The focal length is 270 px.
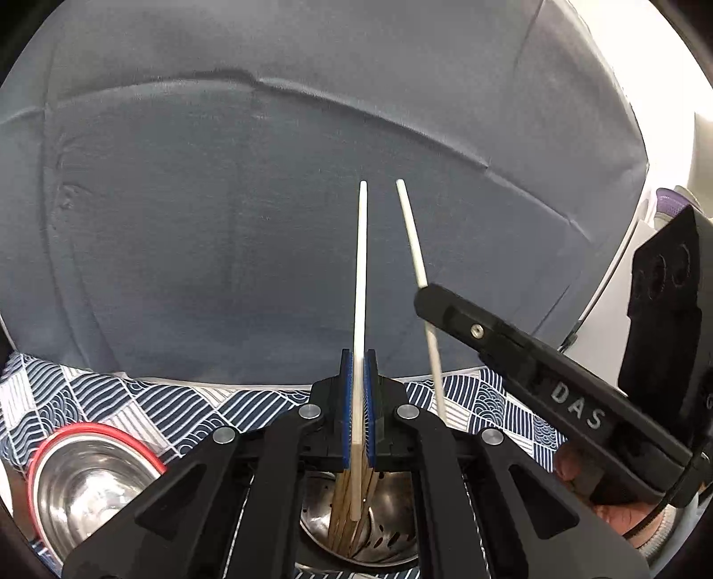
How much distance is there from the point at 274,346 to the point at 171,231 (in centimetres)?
15.8

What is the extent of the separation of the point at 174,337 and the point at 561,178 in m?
0.48

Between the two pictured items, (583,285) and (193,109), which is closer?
(193,109)

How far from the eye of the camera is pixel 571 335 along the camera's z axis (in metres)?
0.61

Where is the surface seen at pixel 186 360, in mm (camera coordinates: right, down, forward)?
(-185, 77, 254)

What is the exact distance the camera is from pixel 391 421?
0.241 ft

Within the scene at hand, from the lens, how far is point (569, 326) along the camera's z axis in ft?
1.82

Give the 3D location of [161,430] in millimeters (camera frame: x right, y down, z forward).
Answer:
(-210, 152, 215)

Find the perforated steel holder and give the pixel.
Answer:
(392, 538)

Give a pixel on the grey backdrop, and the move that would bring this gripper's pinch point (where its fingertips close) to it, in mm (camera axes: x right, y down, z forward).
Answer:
[222,222], offset (-98, -85, 53)

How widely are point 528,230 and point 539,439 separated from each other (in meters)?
0.38

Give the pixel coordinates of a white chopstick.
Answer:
(360, 276)

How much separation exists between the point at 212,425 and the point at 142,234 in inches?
8.37

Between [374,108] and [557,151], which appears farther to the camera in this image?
[557,151]

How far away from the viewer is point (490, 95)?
0.17m

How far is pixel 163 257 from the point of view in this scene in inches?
7.16

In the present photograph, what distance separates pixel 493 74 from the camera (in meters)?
0.16

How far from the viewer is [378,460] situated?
6.2 cm

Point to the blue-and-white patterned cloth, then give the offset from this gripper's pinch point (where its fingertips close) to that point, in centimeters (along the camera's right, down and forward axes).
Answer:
[133,409], offset (-25.1, 10.1, 8.3)

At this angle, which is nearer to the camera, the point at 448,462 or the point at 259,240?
the point at 448,462

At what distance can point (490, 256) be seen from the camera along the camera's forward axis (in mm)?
294
